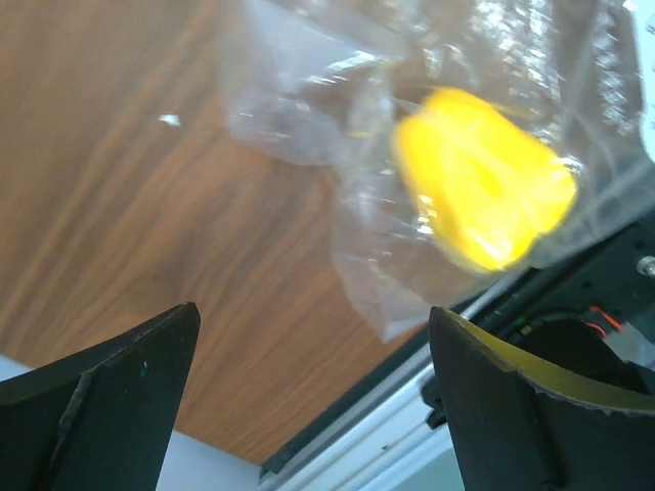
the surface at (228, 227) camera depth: 24.7 cm
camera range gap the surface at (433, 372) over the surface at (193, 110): 10.6 cm
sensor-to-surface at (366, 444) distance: 35.6 cm
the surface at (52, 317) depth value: 27.0 cm
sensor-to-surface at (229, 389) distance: 31.4 cm
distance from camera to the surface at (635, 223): 26.1 cm
